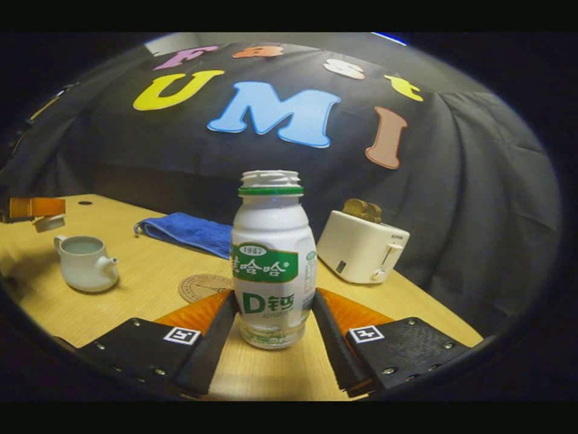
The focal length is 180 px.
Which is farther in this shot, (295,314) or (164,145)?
(164,145)

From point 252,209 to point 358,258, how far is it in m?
0.31

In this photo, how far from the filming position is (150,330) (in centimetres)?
4.9

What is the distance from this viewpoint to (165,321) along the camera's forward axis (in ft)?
0.22

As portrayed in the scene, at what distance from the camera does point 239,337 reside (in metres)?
0.14

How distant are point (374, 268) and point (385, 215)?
283 mm

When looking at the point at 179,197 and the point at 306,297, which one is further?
the point at 179,197

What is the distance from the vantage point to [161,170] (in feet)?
1.55

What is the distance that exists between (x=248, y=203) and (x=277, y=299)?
7.1 centimetres

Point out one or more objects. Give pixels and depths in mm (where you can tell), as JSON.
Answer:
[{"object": "water bottle", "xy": [270, 241]}, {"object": "smooth cream toaster", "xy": [360, 257], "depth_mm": 344}, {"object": "small round teapot lid", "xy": [49, 223]}, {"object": "soft blue towel", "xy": [185, 232], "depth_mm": 338}, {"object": "coaster", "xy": [200, 284], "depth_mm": 206}]

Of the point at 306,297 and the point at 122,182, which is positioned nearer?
the point at 306,297

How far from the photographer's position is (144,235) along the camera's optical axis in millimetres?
292

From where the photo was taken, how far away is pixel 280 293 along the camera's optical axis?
0.10 metres

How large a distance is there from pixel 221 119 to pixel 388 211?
2.031ft

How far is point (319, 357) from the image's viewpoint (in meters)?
0.13

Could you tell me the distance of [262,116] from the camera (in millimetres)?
446

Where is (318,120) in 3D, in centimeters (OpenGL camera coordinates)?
(9.9, 32.3, -45.7)

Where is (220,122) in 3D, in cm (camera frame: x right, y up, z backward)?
(-18.7, 33.0, -44.3)
